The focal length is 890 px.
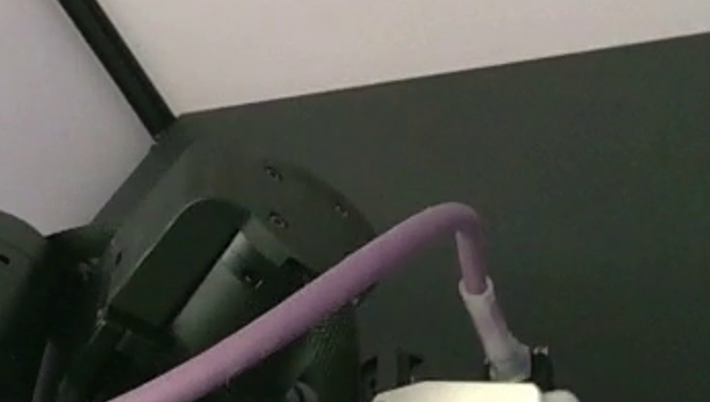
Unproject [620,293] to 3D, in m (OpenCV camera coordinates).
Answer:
(0.156, 0.053, 0.553)

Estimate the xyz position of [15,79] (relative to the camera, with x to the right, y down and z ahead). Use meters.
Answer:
(-0.383, -0.136, 0.966)

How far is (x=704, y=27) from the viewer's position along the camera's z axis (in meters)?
0.743

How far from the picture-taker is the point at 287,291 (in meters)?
0.249

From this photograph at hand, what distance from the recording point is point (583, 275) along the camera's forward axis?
1.897 feet

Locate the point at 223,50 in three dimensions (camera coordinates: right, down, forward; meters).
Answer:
(-0.151, -0.171, 0.996)

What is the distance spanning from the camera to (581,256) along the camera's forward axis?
1.938 ft

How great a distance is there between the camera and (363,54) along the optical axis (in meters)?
0.914

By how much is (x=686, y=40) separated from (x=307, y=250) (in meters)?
0.562

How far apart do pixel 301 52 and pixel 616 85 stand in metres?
0.358

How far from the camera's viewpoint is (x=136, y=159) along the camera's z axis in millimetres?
1105

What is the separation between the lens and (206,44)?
999 mm

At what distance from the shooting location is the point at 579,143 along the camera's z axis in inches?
26.83

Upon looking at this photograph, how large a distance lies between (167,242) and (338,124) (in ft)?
2.088

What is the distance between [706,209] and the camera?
1.882 feet

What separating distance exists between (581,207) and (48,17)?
0.669 meters
